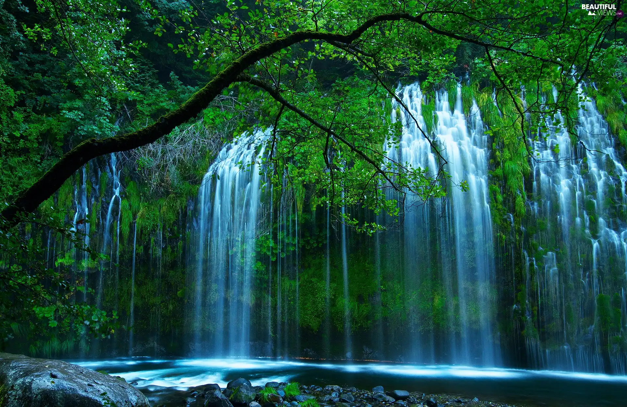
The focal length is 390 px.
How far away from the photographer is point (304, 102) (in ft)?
13.6

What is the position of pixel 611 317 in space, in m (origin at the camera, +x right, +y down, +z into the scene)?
(6.37, 2.43, 8.34)

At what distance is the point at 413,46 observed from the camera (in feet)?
12.3

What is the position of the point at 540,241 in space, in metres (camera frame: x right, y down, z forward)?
(5.33, 0.90, 9.16)

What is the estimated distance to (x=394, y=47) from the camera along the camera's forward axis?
3.74 meters

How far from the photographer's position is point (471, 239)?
9734mm

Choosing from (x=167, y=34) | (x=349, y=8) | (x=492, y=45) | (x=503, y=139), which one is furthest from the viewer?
(x=167, y=34)

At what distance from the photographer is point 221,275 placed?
10.9m

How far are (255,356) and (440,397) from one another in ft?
17.7

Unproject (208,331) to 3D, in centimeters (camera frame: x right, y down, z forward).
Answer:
(-287, 351, 1072)

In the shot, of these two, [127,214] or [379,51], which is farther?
[127,214]

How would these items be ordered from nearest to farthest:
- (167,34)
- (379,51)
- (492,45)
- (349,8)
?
(492,45), (379,51), (349,8), (167,34)

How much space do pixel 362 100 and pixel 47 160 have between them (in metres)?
8.86

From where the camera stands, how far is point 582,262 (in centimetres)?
879

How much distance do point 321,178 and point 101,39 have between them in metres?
3.78

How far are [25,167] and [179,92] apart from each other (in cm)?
498

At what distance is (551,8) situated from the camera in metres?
2.93

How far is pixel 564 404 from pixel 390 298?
4.50 metres

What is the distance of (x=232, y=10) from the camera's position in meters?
3.90

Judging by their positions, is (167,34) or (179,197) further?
(167,34)

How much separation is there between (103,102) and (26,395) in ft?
29.7

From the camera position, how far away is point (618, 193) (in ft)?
29.5
